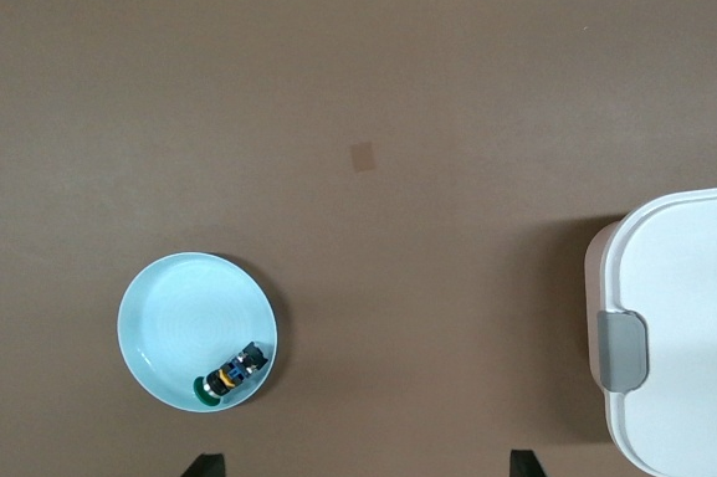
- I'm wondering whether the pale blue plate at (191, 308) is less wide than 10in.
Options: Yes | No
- Yes
